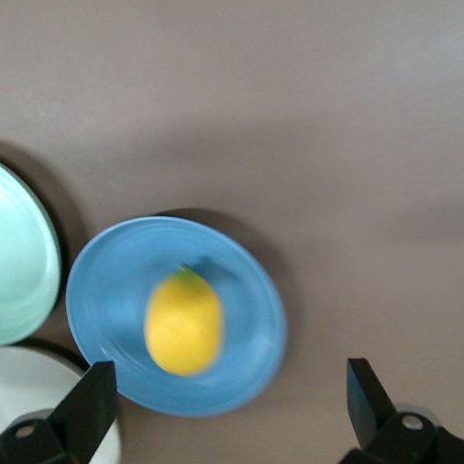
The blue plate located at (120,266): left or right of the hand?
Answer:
left
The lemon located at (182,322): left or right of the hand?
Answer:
left
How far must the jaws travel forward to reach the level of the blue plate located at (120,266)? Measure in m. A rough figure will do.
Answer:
0.20
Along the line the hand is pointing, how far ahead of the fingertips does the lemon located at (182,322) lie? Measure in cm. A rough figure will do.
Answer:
15
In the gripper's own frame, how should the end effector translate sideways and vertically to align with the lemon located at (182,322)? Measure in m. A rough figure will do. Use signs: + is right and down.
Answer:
[-0.05, 0.04]
